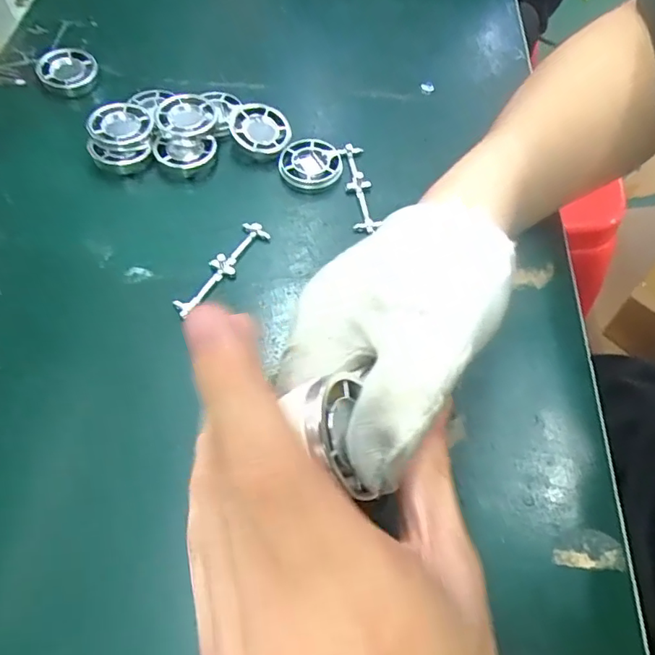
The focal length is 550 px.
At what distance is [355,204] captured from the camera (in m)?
0.337

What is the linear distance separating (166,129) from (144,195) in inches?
1.78

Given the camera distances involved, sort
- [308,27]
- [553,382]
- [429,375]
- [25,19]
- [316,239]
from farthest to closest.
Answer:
[308,27]
[25,19]
[316,239]
[553,382]
[429,375]

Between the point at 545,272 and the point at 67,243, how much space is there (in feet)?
0.903

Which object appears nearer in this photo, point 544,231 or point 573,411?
point 573,411

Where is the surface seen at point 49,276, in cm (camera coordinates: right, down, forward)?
(-15.4, -2.8, 30.2)

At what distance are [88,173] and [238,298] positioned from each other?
136 mm

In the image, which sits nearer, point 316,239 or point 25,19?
point 316,239

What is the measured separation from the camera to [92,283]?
0.302 metres

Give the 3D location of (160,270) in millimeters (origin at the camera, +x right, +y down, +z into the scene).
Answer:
(-94, -32, 306)

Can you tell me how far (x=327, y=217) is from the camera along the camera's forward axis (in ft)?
1.089

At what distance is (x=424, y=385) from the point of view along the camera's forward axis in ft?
0.563

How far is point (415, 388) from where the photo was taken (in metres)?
0.171

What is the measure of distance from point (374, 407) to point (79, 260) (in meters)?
0.220

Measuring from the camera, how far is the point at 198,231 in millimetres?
318

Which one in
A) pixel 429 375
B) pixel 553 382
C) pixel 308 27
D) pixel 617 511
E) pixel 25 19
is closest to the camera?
pixel 429 375

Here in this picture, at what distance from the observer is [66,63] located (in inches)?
15.24

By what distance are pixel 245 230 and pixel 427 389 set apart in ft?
0.605

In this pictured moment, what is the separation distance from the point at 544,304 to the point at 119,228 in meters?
0.249

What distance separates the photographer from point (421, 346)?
0.603 feet

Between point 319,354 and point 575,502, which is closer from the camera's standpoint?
point 319,354

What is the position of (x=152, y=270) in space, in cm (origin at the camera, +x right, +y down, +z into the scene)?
(-9.8, -3.2, 30.5)

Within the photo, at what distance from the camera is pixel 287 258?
313mm
